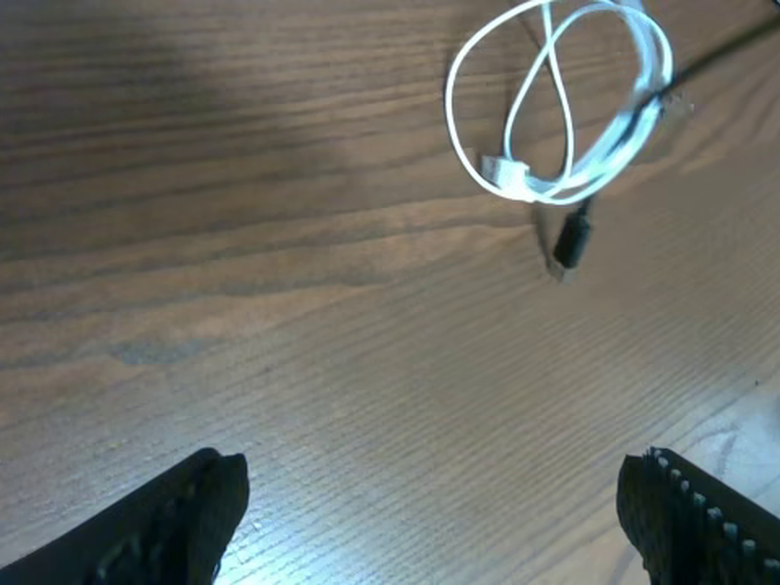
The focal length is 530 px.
range to the black plug at pixel (576, 229) from gripper tips (inches) ... 9.1
